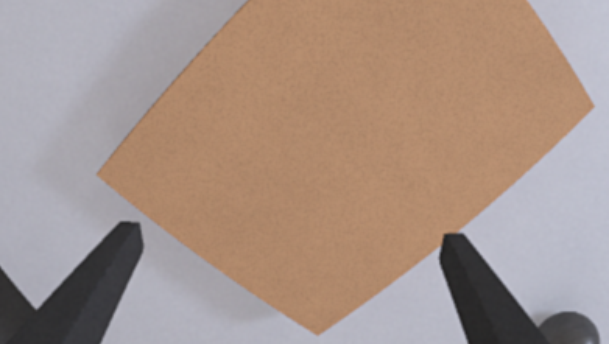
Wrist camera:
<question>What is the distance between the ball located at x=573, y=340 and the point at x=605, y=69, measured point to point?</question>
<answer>22.2 cm.</answer>
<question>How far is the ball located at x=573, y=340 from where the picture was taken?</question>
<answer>32.1 cm.</answer>
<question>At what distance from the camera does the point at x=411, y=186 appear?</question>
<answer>25.8 cm.</answer>
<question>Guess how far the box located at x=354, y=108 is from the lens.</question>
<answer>23.5 cm.</answer>
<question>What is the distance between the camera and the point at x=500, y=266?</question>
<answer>33.8 cm.</answer>
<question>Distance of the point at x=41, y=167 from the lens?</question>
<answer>28.4 cm.</answer>
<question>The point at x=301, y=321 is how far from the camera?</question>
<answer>30.5 cm.</answer>
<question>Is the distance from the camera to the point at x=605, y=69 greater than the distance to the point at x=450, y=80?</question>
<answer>Yes.</answer>
